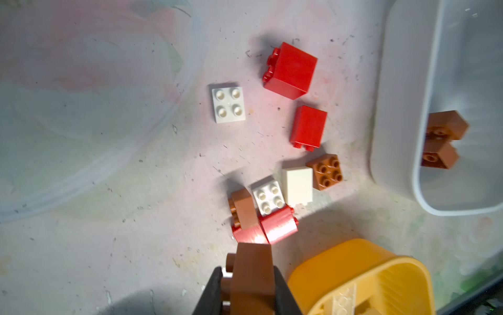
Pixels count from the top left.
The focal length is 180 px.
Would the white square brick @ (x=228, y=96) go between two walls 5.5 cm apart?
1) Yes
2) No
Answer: 1)
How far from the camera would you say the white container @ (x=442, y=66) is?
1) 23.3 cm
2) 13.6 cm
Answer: 1)
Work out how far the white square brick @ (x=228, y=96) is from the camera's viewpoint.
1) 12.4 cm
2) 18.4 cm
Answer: 2)
